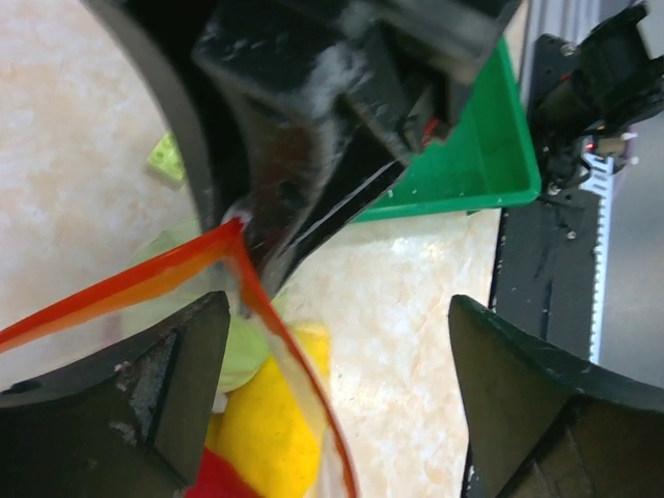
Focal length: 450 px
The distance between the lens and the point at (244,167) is 12.3 centimeters.
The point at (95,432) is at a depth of 7.1 centimeters.
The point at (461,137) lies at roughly 46.7 centimeters from the camera.
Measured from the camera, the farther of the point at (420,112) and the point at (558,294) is the point at (558,294).
